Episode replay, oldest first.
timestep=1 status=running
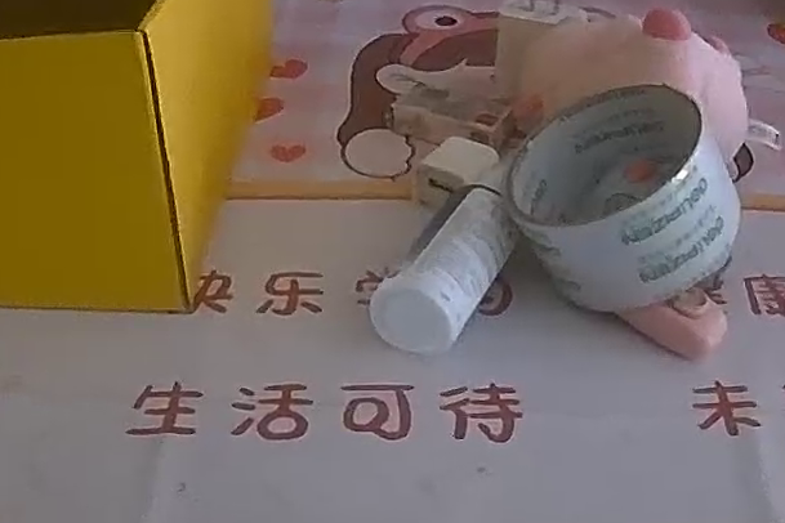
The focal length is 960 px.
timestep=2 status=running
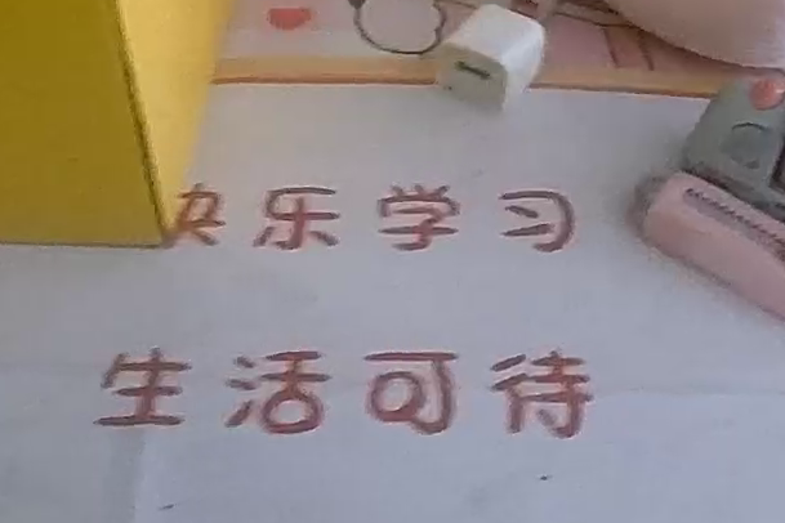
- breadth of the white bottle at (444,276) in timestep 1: 2.9 cm
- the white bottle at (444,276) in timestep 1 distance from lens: 33.7 cm
